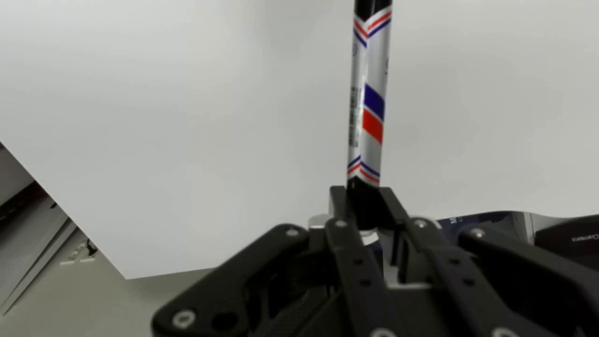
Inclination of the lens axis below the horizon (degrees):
54 deg
